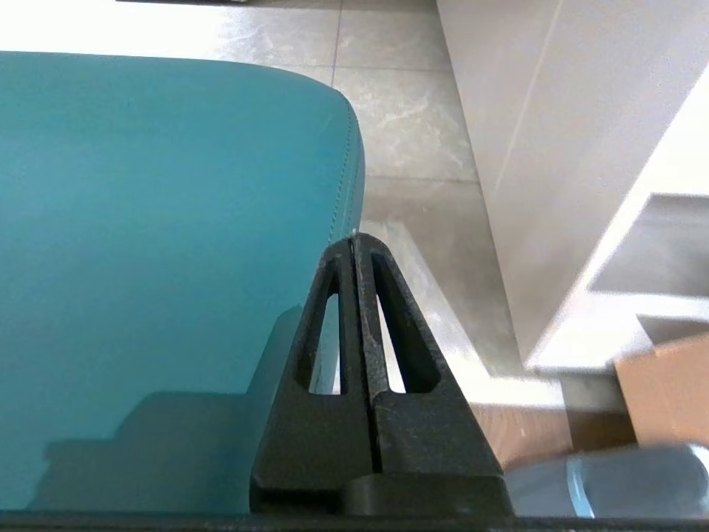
Operator: how far the spot at (x=556, y=442) from the spot at (x=519, y=353)
(Unit: centimetres) Digits only.
Robot: 16.2
Operator: Find out if the spot at (x=490, y=276) is farther than 200 centimetres from the camera
True or false?
Robot: False
Operator: As seen in the photo, which lies farther from the camera: the spot at (x=599, y=505) or the spot at (x=529, y=369)?
Robot: spot at (x=529, y=369)
